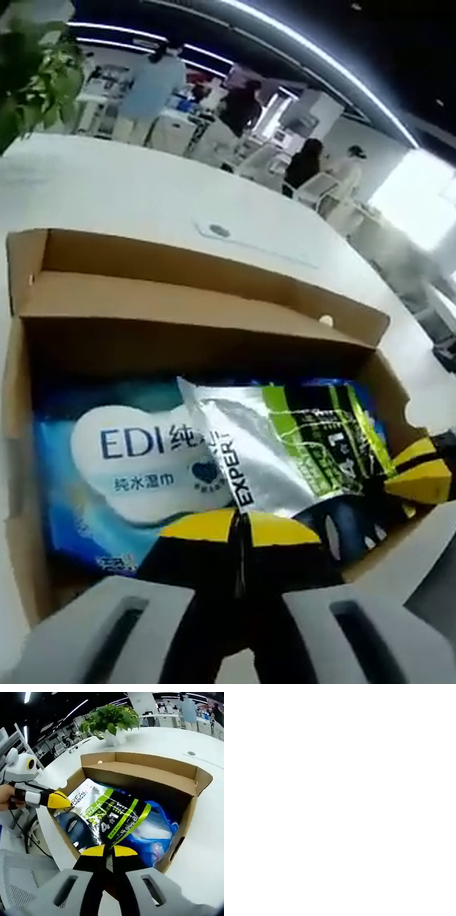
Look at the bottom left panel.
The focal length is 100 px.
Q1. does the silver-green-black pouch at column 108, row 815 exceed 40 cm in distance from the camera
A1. no

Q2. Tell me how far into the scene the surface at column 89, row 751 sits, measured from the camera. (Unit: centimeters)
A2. 68.1 cm

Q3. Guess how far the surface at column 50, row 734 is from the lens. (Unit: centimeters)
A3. 401.4 cm

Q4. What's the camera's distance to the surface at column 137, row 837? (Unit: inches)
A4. 5.0 in

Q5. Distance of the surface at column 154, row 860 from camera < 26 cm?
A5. yes

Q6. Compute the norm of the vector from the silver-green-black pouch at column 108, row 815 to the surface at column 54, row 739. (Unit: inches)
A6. 270.1 in

